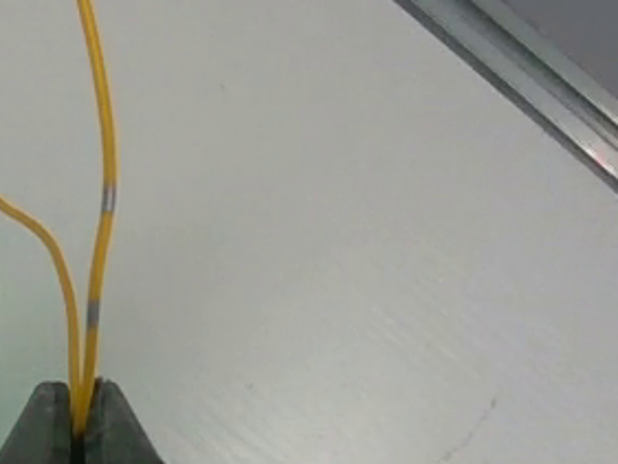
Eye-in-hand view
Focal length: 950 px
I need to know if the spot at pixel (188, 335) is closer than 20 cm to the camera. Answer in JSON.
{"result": false}

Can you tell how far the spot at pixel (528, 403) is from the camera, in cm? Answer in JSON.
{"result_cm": 37.2}

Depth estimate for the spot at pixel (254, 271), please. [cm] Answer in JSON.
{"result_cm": 36.5}

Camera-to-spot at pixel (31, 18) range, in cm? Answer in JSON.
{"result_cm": 37.7}

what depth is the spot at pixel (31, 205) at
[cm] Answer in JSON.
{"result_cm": 35.5}

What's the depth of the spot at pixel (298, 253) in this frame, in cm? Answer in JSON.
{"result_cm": 37.0}

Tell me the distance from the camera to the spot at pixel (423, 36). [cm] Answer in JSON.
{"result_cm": 40.9}

